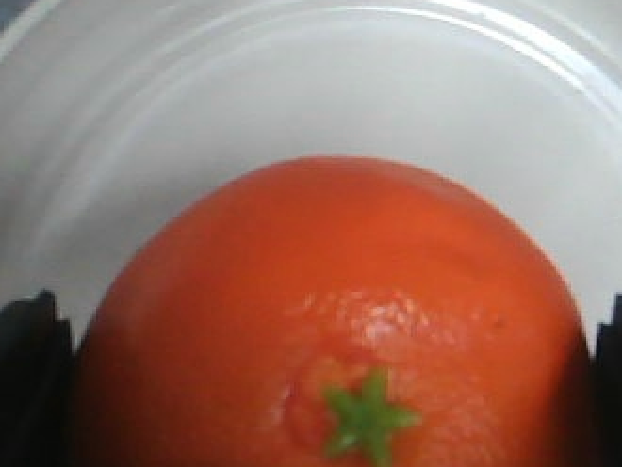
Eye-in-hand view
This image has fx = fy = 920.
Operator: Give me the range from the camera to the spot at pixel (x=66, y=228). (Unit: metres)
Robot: About 0.200m
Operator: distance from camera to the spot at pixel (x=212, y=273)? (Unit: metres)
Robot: About 0.104m
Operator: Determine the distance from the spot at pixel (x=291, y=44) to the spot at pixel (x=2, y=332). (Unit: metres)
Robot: About 0.127m
